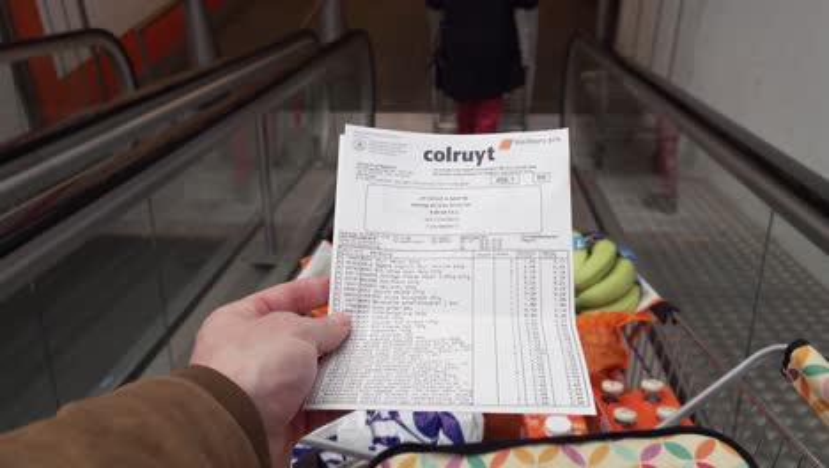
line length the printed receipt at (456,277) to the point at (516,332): 7.5 cm
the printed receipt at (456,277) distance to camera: 80.6 cm
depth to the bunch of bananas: 143.7 cm
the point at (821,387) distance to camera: 77.1 cm
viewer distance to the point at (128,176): 106.8 cm
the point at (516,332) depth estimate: 78.8 cm
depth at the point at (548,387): 74.4 cm
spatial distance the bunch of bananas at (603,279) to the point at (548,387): 72.4 cm
